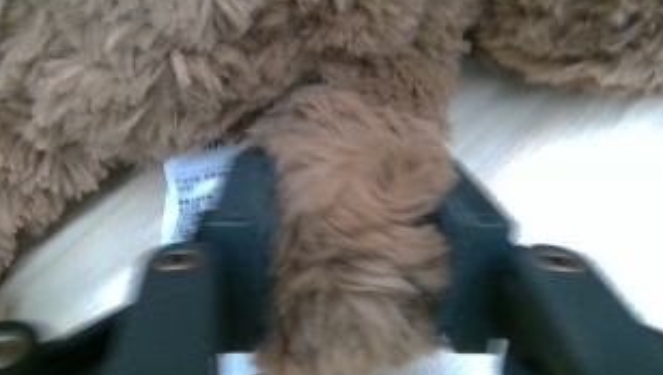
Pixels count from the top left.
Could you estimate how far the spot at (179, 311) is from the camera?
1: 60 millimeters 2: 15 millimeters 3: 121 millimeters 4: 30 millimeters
1
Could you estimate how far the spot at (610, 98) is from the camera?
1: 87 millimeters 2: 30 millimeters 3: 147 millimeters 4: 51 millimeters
3
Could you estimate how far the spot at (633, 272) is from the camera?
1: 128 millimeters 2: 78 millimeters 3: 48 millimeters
1
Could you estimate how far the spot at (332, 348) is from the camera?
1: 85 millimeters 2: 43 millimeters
1
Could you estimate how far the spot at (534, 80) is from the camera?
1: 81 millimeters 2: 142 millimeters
2
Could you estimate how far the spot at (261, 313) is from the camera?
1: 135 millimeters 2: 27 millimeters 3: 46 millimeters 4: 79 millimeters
4
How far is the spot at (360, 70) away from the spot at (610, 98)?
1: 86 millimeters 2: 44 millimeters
1
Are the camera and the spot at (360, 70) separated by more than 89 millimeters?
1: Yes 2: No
1
